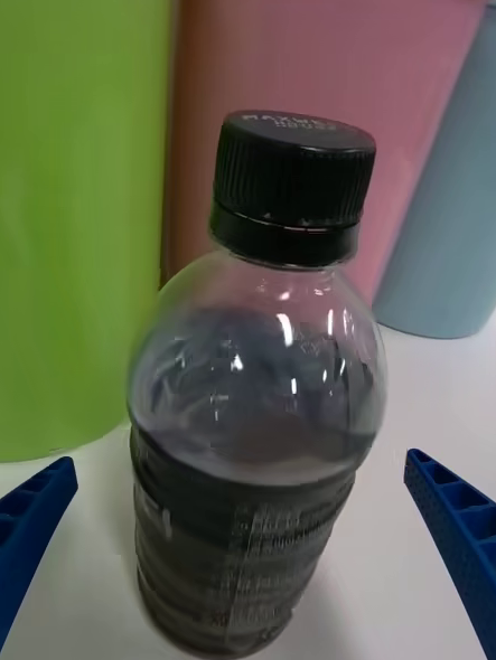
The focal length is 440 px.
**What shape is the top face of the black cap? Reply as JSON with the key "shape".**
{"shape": "round"}

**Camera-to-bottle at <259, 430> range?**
9.4 cm.

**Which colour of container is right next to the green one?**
The pink container is right next to the green one.

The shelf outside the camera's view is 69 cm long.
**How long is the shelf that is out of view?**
The shelf is 69 cm long.

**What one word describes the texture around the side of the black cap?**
Ridged

